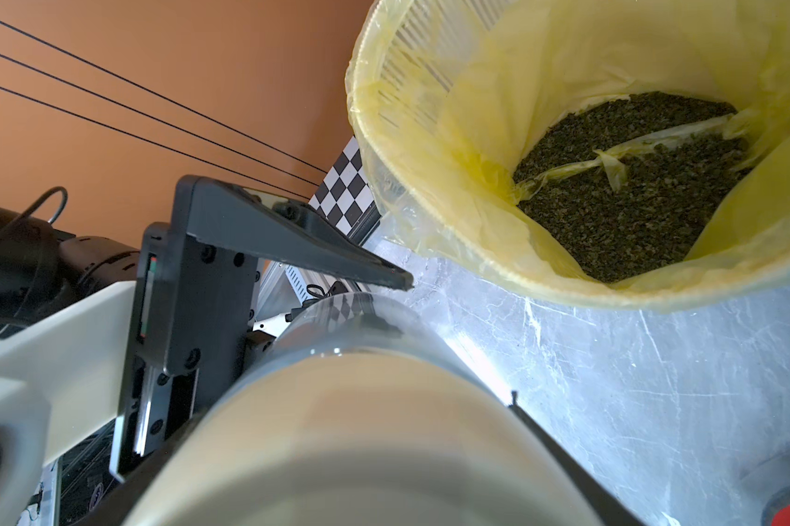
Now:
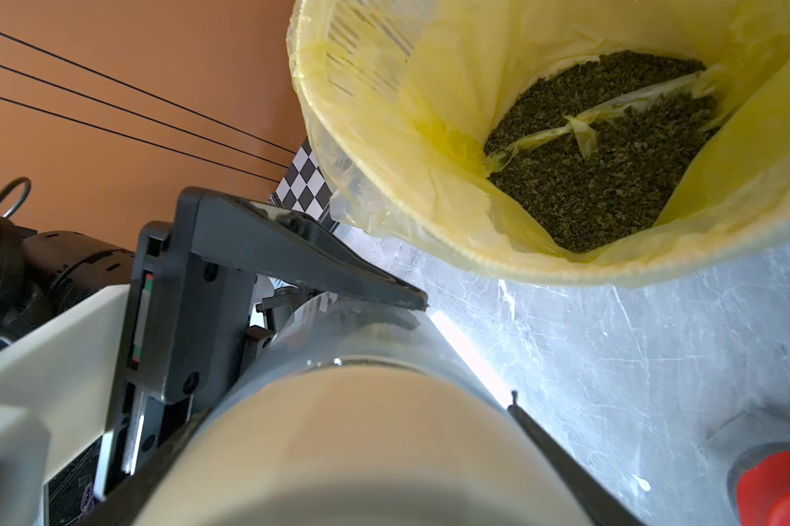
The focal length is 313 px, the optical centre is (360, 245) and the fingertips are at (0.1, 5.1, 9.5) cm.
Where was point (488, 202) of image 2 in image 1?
[527, 230]
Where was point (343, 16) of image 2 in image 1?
[394, 59]
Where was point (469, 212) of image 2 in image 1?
[510, 238]
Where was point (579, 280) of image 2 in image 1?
[616, 303]
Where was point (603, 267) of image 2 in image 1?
[637, 294]
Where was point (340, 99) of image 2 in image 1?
[390, 132]
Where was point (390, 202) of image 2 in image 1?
[441, 227]
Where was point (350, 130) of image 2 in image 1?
[401, 161]
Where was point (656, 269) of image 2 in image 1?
[685, 298]
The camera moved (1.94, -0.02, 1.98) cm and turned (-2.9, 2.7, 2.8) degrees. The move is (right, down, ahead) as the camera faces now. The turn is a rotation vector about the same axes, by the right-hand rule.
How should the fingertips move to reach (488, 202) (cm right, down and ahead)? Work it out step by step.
Match in image 1: (527, 230)
Lens distortion: small
With the camera's turn undone = (527, 230) rotated by (2.9, -2.7, -2.8) degrees = (508, 207)
Parallax in x = 508 - 488 = 20 px
Pixels from centre = 508 - 360 = 148 px
Depth = (focal length * move right - pixels from centre * move ahead) / parallax = (313 * 1.94 - 148 * 1.98) / 20 = (607.22 - 293.04) / 20 = 314.18 / 20 = 15.7 cm
Right of the camera: about 6.4 cm
Down from the camera: about -2.0 cm
Offset = (right, down, depth) - fingertips = (6.4, -2.0, 15.7) - (0.1, 5.1, 9.5) = (6.3, -7.1, 6.2) cm
Would the fingertips close on that exact spot? no
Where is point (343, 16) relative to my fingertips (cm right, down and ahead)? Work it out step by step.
Match in image 1: (394, 59)
Lens distortion: small
With the camera's turn undone = (394, 59) rotated by (2.9, -2.7, -2.8) degrees = (370, 36)
Parallax in x = 370 - 343 = 27 px
Pixels from centre = 370 - 360 = 10 px
Depth = (focal length * move right - pixels from centre * move ahead) / parallax = (313 * 1.94 - 10 * 1.98) / 27 = (607.22 - 19.8) / 27 = 587.42 / 27 = 21.8 cm
Right of the camera: about -1.1 cm
Down from the camera: about -14.8 cm
Offset = (right, down, depth) - fingertips = (-1.1, -14.8, 21.8) - (0.1, 5.1, 9.5) = (-1.2, -19.9, 12.3) cm
Would the fingertips close on that exact spot? no
